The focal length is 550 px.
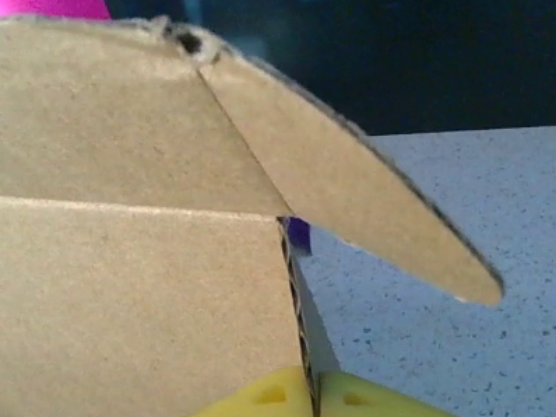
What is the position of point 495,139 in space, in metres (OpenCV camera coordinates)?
(0.186, -0.059, 0.454)

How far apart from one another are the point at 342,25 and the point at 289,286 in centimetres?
42.6

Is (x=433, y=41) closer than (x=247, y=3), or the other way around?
(x=433, y=41)

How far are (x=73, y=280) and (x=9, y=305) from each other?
0.029m

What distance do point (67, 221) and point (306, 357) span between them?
0.167 feet

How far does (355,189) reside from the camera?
6.5 cm

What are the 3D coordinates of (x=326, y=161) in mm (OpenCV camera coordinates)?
(6, -5, 63)

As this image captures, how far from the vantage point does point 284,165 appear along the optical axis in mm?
66

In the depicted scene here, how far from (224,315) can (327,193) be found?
0.044 metres

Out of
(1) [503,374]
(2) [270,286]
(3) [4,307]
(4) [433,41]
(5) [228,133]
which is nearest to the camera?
(5) [228,133]

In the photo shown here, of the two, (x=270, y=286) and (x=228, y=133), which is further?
(x=270, y=286)

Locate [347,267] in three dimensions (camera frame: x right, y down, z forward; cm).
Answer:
(4.5, 3.8, 35.5)

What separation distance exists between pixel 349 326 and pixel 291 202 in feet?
0.819

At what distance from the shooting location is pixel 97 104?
69mm

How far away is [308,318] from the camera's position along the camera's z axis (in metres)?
0.090

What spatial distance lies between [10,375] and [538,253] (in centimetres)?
28.2

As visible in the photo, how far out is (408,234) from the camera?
2.68 inches

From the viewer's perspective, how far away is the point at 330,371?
8.9 cm

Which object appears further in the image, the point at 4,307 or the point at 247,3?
the point at 247,3

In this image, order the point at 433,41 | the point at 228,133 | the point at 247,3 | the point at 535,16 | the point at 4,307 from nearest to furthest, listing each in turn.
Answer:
the point at 228,133, the point at 4,307, the point at 535,16, the point at 433,41, the point at 247,3

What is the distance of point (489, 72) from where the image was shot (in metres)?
0.449

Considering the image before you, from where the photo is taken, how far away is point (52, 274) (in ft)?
0.385

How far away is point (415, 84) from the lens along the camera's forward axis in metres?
0.478
